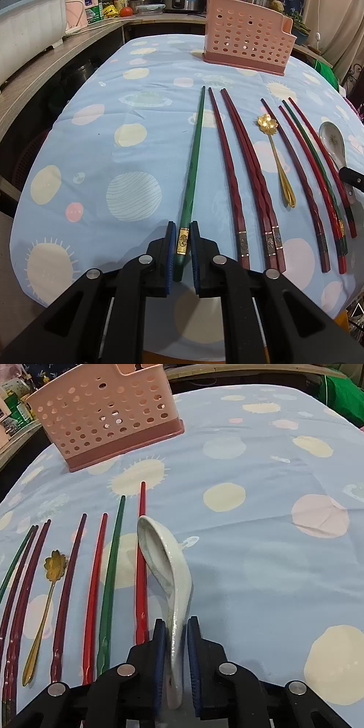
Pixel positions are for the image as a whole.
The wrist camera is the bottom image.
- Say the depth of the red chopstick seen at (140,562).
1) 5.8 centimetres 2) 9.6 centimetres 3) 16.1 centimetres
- 3)
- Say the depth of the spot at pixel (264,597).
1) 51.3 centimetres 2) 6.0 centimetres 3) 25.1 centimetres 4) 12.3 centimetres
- 4)
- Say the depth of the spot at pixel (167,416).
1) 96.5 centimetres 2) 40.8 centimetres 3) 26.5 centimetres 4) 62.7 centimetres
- 3)
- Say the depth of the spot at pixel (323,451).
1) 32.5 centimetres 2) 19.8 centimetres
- 2)
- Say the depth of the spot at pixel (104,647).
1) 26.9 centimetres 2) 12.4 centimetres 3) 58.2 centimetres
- 2)
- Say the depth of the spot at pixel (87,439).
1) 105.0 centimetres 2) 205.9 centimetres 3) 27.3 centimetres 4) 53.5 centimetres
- 3)
